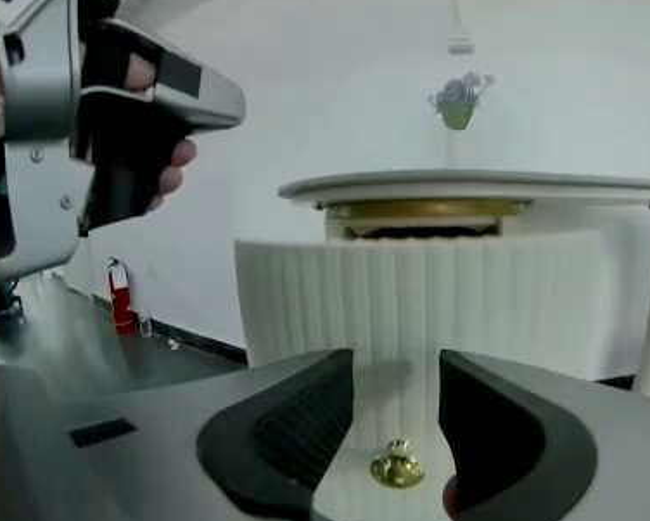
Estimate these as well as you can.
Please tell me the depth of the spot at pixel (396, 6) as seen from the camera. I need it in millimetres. 715 mm
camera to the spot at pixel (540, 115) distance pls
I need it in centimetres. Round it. 57 cm
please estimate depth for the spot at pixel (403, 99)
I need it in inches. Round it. 31 in
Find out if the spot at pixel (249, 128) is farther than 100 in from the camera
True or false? false
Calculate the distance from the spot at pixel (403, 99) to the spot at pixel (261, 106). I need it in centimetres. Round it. 63 cm
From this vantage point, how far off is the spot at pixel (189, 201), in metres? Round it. 1.32 m
